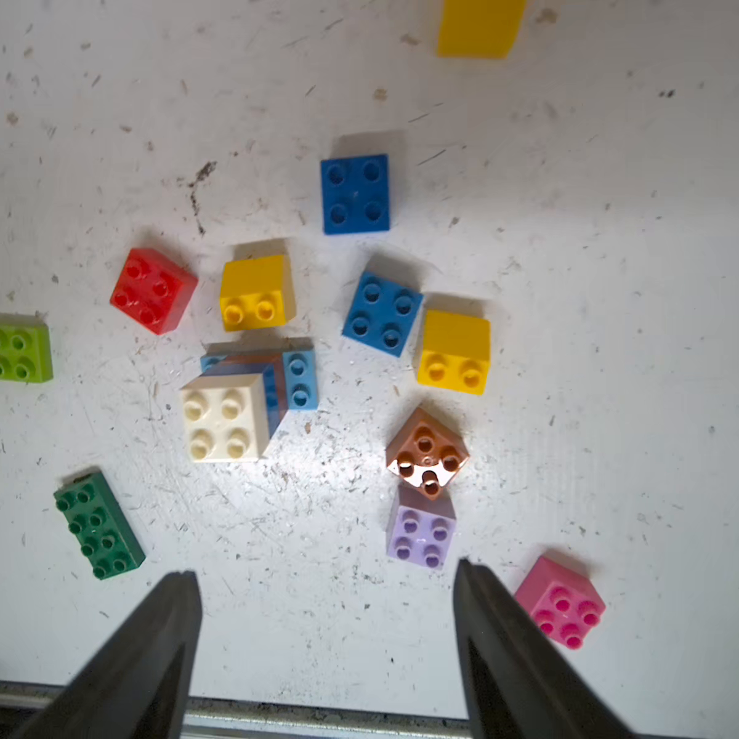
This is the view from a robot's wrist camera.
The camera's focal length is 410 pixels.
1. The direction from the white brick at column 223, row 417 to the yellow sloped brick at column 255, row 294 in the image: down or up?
Up
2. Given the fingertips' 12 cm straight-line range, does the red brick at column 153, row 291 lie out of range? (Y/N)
Y
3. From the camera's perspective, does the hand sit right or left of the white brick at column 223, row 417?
Right
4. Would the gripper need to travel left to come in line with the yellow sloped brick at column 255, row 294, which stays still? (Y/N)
Y
